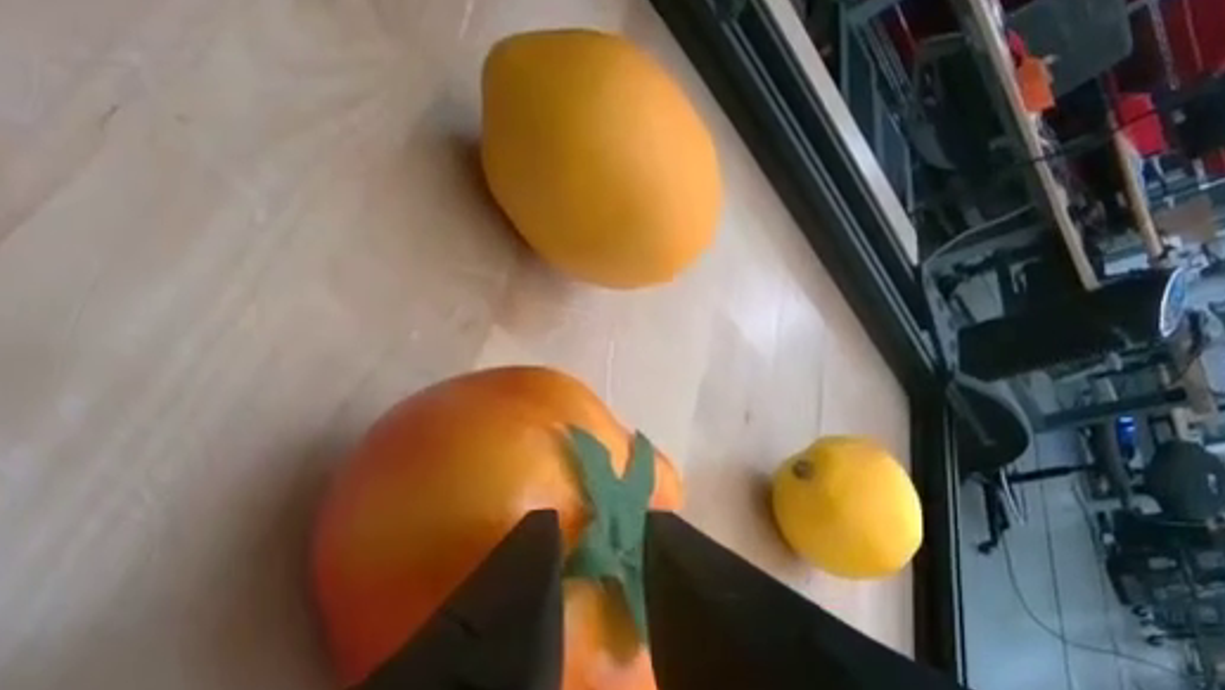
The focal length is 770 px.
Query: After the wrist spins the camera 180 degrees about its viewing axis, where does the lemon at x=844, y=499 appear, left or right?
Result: left
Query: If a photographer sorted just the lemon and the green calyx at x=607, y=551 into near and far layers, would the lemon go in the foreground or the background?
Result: the background
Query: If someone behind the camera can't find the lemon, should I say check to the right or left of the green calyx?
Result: right
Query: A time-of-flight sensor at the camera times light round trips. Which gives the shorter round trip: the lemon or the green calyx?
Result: the green calyx
